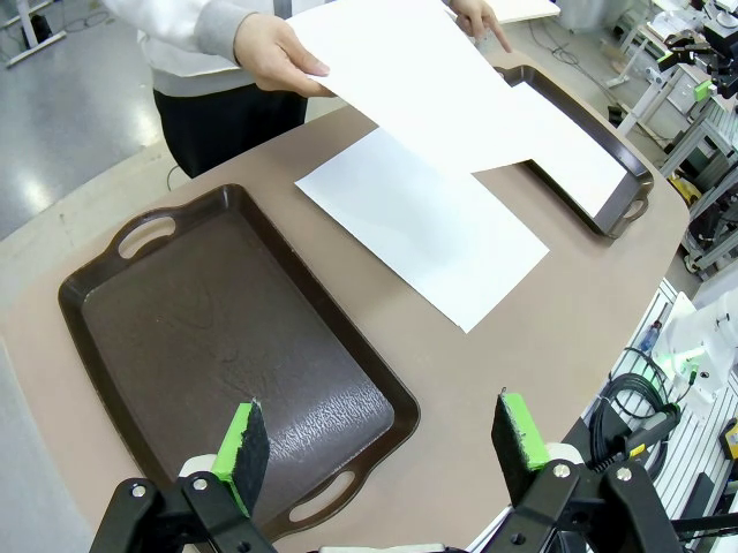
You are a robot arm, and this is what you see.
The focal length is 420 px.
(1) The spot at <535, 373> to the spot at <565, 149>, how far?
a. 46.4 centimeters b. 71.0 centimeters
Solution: a.
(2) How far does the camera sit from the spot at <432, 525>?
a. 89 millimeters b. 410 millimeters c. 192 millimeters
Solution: b.
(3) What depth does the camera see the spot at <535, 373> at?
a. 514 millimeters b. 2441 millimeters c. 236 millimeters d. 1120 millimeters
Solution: a.
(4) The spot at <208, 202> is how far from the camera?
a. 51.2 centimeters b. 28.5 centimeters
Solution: a.
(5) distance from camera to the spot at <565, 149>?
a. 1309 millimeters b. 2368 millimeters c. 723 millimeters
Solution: c.
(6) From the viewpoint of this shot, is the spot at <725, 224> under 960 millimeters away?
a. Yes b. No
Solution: b.
